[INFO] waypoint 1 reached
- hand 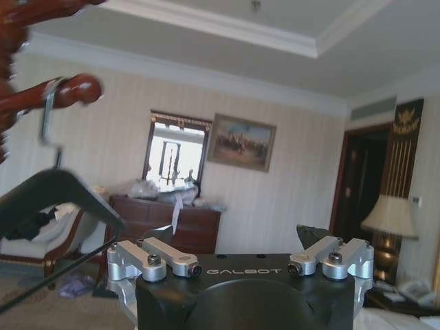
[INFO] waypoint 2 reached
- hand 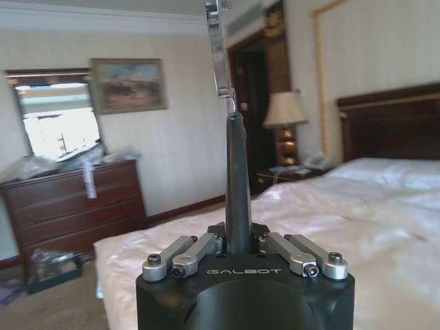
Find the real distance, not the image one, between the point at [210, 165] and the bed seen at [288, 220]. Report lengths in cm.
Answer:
254 centimetres
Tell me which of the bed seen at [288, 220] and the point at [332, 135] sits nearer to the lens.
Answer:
The bed seen at [288, 220]
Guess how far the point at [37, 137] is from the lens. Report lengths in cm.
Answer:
274 centimetres
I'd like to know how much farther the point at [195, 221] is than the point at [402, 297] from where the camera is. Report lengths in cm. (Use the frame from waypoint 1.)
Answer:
95 centimetres
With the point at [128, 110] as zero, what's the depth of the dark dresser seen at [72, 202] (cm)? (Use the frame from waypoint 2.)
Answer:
-65 centimetres
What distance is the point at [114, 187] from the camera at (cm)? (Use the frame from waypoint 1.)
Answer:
311 centimetres
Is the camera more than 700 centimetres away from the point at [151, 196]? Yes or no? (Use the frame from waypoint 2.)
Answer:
No
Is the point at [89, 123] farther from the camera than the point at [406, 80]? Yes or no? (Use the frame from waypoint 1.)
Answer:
Yes
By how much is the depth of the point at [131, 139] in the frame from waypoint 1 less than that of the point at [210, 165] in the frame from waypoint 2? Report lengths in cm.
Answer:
55 centimetres
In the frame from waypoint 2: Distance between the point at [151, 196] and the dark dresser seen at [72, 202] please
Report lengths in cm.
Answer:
103 centimetres
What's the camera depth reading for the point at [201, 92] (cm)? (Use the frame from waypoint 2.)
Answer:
367 centimetres
